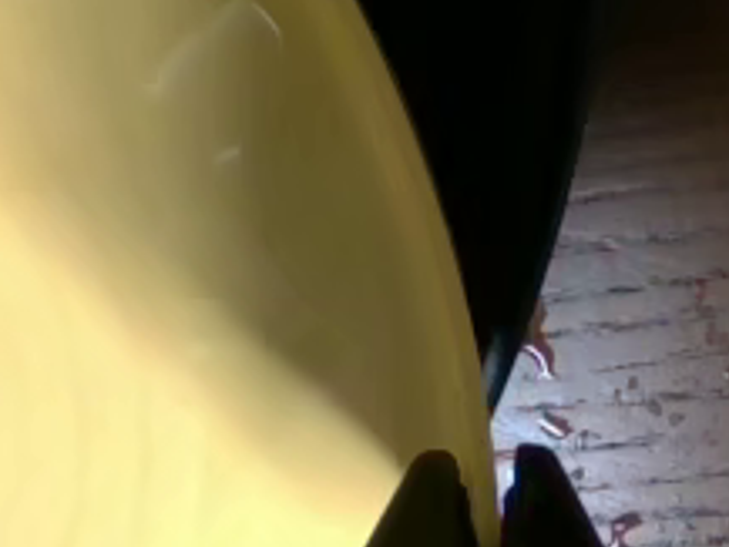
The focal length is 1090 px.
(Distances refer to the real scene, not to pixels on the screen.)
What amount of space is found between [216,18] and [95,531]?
59mm

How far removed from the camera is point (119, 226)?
0.108m

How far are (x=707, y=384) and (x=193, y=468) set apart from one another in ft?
0.206

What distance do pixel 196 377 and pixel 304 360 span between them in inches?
0.49

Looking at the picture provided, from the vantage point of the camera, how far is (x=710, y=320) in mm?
131

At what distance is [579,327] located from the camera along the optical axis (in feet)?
0.440

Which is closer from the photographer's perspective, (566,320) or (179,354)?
(179,354)

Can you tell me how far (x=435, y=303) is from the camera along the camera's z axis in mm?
99

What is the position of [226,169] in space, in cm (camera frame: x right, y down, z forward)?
(-1.2, -1.0, 10.2)

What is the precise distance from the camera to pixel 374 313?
10.2cm

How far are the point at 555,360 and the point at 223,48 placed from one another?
6.1 centimetres

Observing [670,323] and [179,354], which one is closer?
[179,354]

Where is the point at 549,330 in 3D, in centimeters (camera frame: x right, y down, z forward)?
(2.3, 0.7, 13.5)

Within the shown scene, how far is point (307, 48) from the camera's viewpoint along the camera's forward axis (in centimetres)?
9.6

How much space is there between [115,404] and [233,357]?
0.016 m

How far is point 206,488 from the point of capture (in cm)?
11.7

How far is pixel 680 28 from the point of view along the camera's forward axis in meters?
0.117

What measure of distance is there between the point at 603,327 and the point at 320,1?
5.9 cm

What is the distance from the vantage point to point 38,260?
11.3 cm

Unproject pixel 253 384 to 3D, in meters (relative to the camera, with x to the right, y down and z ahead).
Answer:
(-0.010, 0.010, 0.110)
